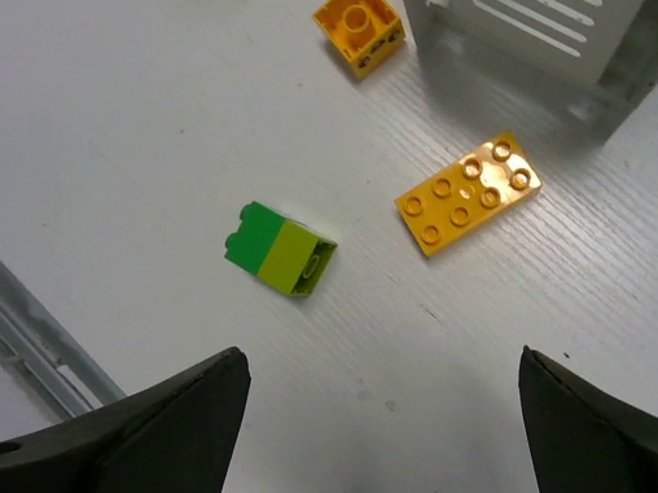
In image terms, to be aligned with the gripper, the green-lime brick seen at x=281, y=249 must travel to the right.
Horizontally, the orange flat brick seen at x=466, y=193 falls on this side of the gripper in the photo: right
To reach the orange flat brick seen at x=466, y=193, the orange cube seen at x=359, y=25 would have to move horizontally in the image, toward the right.
